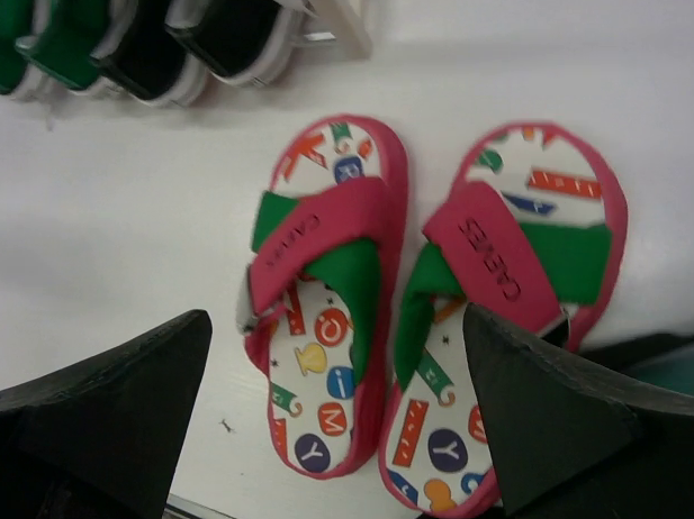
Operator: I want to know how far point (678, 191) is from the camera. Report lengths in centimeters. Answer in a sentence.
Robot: Point (678, 191) sits about 26.3 cm away.
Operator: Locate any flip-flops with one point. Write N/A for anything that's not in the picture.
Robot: (326, 224)
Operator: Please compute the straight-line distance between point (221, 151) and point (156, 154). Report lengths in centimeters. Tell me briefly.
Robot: Roughly 7.2 cm.
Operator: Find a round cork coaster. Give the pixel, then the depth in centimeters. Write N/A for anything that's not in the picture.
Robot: N/A
